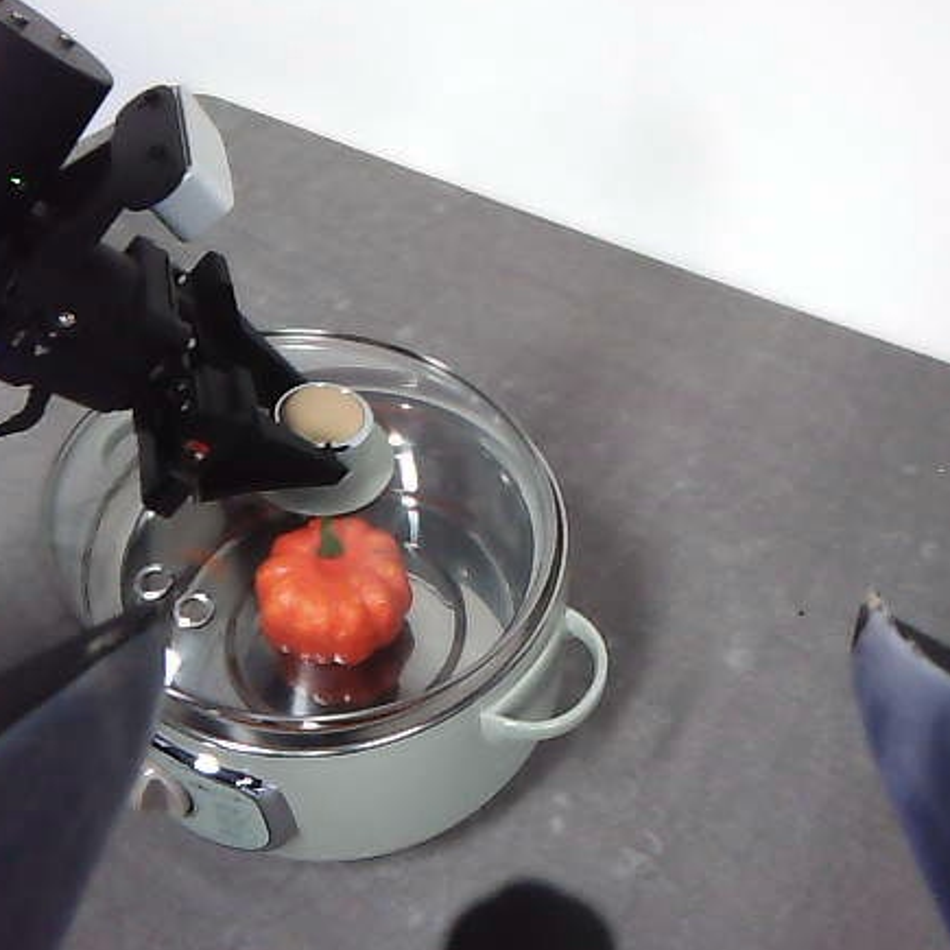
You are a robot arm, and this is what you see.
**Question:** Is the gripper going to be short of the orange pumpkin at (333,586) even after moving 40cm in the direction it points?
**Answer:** no

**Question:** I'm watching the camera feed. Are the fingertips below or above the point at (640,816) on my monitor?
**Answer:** above

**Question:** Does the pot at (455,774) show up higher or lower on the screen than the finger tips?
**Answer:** lower

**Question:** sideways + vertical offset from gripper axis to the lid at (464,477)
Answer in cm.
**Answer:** 2.7cm left; 15.1cm down

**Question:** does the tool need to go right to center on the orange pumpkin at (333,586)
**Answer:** no

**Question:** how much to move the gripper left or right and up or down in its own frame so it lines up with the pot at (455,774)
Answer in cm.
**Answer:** 2.6cm left; 23.9cm down

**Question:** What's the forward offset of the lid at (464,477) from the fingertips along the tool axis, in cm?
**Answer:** about 40.1cm

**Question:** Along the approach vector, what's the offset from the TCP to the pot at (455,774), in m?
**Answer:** about 0.257m

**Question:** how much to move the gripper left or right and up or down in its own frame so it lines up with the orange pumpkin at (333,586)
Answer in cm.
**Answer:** 9.1cm left; 18.0cm down

